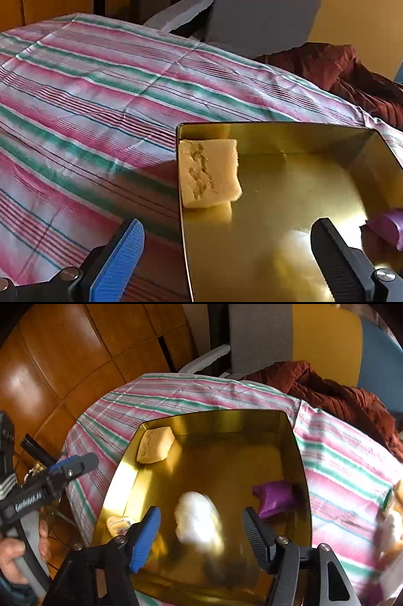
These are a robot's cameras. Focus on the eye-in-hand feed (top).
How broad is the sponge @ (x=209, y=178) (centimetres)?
5.8
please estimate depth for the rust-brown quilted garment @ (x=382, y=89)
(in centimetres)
54.5
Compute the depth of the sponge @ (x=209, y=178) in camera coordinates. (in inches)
9.8
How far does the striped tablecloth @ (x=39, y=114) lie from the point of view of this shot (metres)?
0.300
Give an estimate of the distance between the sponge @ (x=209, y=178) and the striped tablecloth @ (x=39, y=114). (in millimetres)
263
